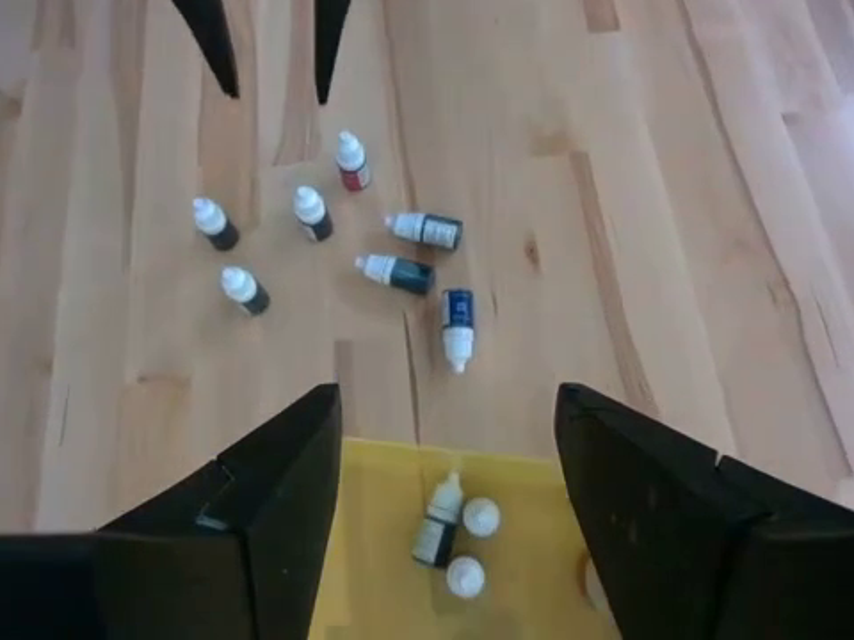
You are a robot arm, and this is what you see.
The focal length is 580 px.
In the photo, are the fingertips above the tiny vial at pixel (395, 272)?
no
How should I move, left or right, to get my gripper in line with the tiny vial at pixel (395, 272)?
left
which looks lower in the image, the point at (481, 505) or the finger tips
the point at (481, 505)
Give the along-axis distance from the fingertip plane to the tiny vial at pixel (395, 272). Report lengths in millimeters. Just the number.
236
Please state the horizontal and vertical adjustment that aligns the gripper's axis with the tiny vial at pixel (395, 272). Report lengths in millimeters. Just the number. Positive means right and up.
[-17, -41]
